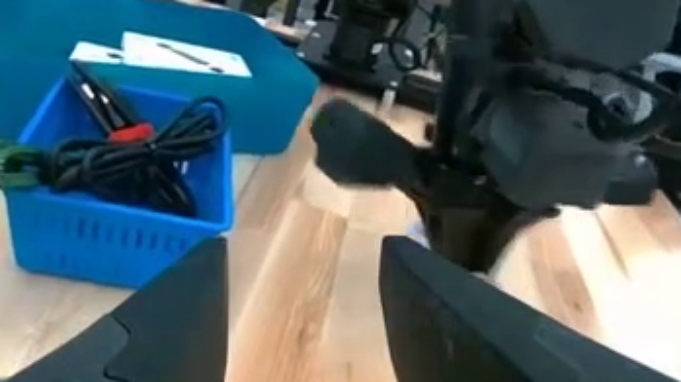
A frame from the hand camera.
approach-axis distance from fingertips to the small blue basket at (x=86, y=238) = 179 millimeters
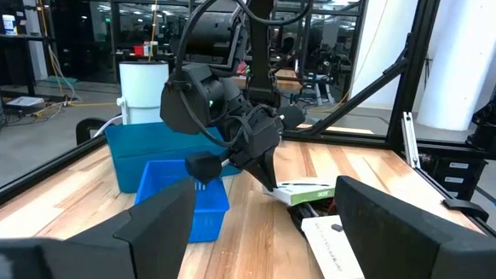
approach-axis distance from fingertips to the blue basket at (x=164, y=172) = 312 millimeters
